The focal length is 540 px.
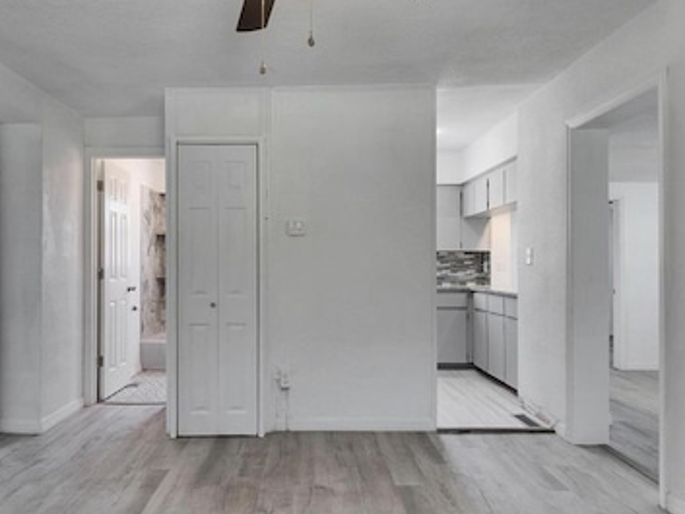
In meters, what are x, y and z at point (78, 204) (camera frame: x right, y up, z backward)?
(-2.18, 0.43, -4.34)

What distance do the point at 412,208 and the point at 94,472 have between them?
8.47 feet

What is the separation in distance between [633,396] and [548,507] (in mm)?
2828

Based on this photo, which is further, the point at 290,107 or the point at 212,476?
the point at 290,107

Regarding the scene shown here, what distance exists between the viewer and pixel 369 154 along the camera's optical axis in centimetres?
380

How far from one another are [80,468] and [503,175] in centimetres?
423

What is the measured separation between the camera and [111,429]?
3751 millimetres

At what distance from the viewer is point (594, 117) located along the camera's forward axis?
10.8 ft

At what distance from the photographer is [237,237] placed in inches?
147

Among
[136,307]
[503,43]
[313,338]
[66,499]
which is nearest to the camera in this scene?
[66,499]

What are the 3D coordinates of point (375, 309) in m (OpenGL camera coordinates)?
(0.22, -0.37, -3.78)

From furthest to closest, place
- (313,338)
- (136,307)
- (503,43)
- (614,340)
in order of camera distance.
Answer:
(614,340), (136,307), (313,338), (503,43)

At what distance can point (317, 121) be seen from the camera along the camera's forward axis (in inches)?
149

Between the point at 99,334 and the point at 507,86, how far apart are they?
378 centimetres

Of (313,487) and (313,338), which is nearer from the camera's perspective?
(313,487)

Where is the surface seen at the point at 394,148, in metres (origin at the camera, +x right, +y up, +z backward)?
(0.35, 0.75, -3.81)

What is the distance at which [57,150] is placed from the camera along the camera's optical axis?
3968mm

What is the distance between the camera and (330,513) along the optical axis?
253 cm

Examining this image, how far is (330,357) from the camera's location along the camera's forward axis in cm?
378

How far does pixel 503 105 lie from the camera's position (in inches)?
179

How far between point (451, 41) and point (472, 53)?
0.24 m

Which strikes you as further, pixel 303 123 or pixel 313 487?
pixel 303 123

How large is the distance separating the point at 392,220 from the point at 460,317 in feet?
8.69
